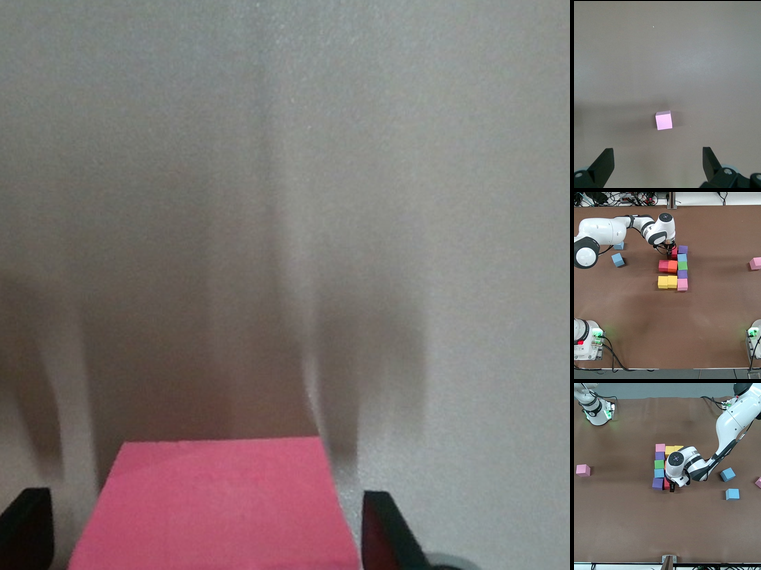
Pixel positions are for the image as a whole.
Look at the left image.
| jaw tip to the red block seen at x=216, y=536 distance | 2.0 in |
